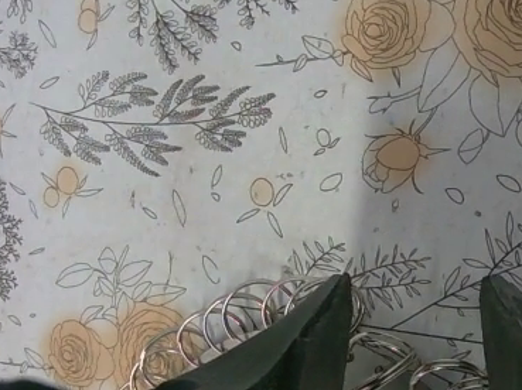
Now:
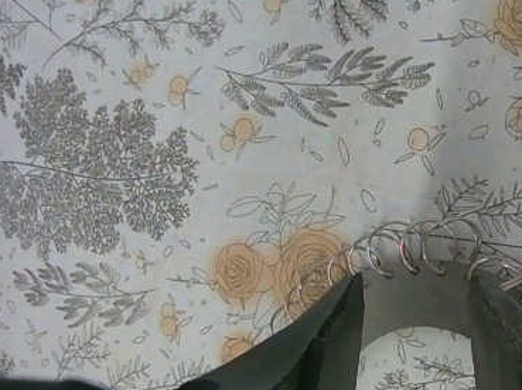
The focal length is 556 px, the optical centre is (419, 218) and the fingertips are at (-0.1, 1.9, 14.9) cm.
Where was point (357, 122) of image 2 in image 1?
[191, 170]
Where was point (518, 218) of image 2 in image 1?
[383, 292]
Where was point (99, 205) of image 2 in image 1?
out of view
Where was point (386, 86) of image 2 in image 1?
[222, 125]
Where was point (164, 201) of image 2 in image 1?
out of view
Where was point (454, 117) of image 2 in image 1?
[302, 164]
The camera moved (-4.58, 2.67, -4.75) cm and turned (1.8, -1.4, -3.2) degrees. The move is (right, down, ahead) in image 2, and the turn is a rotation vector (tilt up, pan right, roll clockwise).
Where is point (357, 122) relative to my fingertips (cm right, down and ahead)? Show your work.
Match in image 1: (191, 170)
Lens distortion: small
Corrected for the turn = (191, 170) rotated by (-1.8, 1.4, 3.2) degrees = (210, 176)
Parallax in x = 210 − 357 = -147 px
Pixels from centre = 210 − 419 = -209 px
Depth = (focal length × move right − pixels from centre × move ahead) / parallax = (556 × (-4.58) − (-209) × (-4.75)) / (-147) = (-2546.48 − 992.75) / (-147) = -3539.23 / (-147) = 24.1 cm
Right of the camera = (x − centre x) × depth / focal length = (357 − 419) × 24.1 / 556 = -2.7 cm
Down from the camera = (y − centre y) × depth / focal length = (122 − 218) × 24.1 / 556 = -4.2 cm
Offset = (right, down, depth) − fingertips = (-2.7, -4.2, 24.1) − (-0.1, 1.9, 14.9) = (-2.6, -6.1, 9.2) cm
Between the fingers? no
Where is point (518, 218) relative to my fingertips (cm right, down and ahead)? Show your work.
Match in image 1: (383, 292)
Lens distortion: small
Corrected for the turn = (383, 292) rotated by (-1.8, 1.4, 3.2) degrees = (392, 308)
Parallax in x = 392 − 518 = -126 px
Pixels from centre = 392 − 419 = -27 px
Depth = (focal length × move right − pixels from centre × move ahead) / parallax = (556 × (-4.58) − (-27) × (-4.75)) / (-126) = (-2546.48 − 128.25) / (-126) = -2674.73 / (-126) = 21.2 cm
Right of the camera = (x − centre x) × depth / focal length = (518 − 419) × 21.2 / 556 = 3.8 cm
Down from the camera = (y − centre y) × depth / focal length = (218 − 218) × 21.2 / 556 = 0.0 cm
Offset = (right, down, depth) − fingertips = (3.8, 0.0, 21.2) − (-0.1, 1.9, 14.9) = (3.9, -1.9, 6.3) cm
Between the fingers? no
